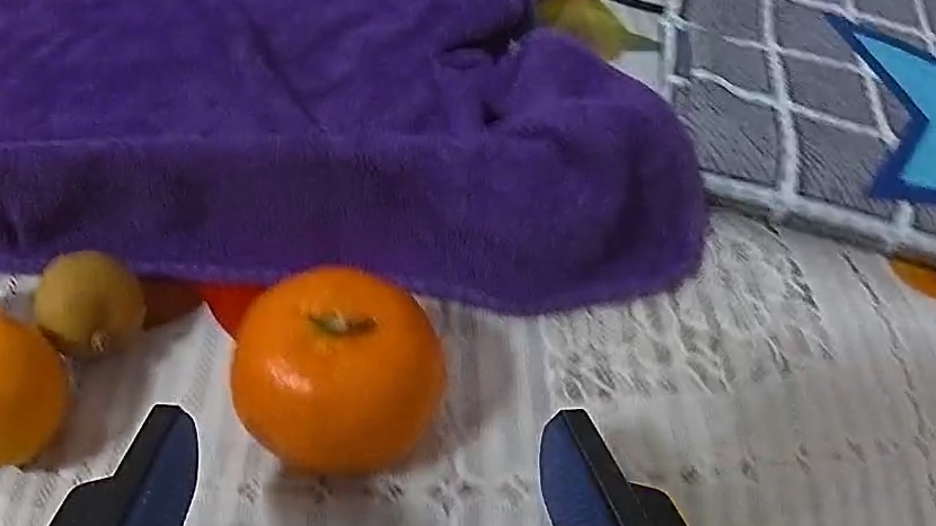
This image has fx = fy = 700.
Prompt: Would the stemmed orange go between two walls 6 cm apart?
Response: Yes.

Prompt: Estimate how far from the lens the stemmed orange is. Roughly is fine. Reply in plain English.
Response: That's 12 cm.

